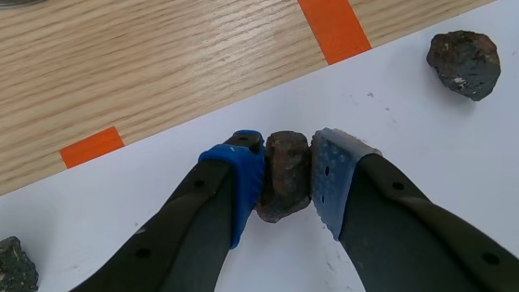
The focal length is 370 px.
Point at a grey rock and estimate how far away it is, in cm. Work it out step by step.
Location: (462, 56)
Edge pixels: (430, 45), (498, 76)
Apparent span = √((498 - 430)² + (76 - 45)²) = 75 px
Actual span ≈ 2.6 cm
Depth = focal length · actual span / apparent span = 370 · 2.6 / 75 = 12.8 cm
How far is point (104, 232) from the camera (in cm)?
11.9
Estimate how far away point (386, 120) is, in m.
0.140
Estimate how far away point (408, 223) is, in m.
0.089
